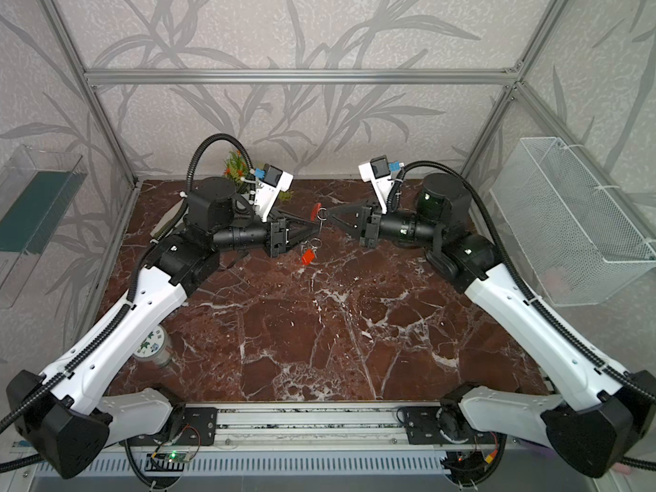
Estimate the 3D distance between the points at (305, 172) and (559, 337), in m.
0.92
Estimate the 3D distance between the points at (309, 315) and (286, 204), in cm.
39.3
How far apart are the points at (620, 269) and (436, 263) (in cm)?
37.0
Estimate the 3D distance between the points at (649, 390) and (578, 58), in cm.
74.5
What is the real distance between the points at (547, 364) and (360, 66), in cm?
81.0
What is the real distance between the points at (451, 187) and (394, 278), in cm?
53.0
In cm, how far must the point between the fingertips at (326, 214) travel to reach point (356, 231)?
6.6
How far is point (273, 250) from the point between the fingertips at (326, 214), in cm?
13.6
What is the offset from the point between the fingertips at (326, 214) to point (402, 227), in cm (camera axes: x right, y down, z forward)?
11.8, 2.2, -6.3
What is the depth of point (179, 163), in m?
1.24
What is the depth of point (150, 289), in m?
0.47
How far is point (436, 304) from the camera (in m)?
0.94
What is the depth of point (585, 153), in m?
0.78
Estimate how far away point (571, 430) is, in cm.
41.7
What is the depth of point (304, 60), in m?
0.96
